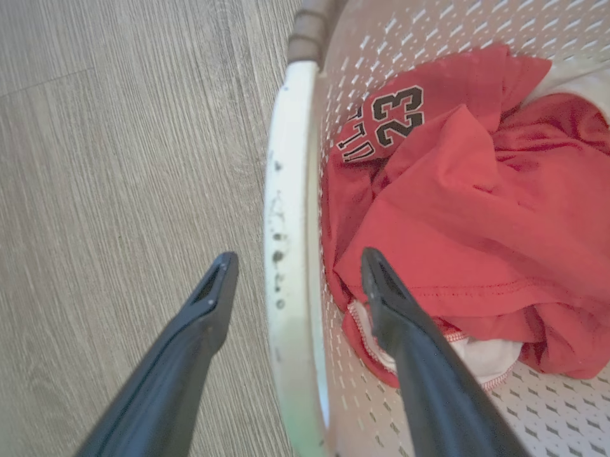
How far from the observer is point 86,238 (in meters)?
0.239

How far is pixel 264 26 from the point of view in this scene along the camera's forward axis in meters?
0.233

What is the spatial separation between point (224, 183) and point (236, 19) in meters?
0.127

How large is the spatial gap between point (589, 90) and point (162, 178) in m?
0.295

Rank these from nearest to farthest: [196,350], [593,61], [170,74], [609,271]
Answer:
[196,350], [609,271], [593,61], [170,74]

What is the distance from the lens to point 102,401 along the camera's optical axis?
0.249m

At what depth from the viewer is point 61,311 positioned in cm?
24.3

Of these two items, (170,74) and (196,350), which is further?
(170,74)

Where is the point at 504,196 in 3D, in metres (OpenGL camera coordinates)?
(0.104, 0.017, -0.158)

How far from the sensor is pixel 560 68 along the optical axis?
0.592 feet

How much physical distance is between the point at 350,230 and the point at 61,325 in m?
0.239

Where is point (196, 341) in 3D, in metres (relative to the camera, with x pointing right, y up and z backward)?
(-0.025, -0.026, -0.072)

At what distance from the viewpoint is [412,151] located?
0.554 ft

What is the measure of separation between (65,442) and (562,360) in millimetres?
376

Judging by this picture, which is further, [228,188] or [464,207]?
[228,188]

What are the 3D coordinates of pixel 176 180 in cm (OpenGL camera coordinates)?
(-9.8, 3.7, -23.7)

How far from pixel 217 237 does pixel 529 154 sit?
0.218m

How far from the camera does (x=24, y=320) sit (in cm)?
24.4

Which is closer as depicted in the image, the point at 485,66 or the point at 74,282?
the point at 485,66

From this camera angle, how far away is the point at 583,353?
17.8 cm

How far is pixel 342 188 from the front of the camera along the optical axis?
0.197m

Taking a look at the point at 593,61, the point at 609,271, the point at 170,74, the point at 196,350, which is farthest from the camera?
the point at 170,74

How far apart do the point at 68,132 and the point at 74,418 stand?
0.231 m
